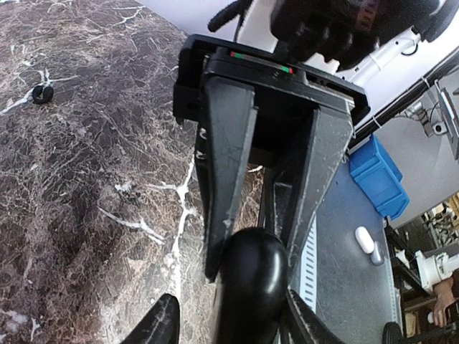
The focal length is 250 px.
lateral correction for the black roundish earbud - 20.1cm left
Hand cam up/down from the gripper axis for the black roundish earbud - up
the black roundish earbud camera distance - 21.6cm
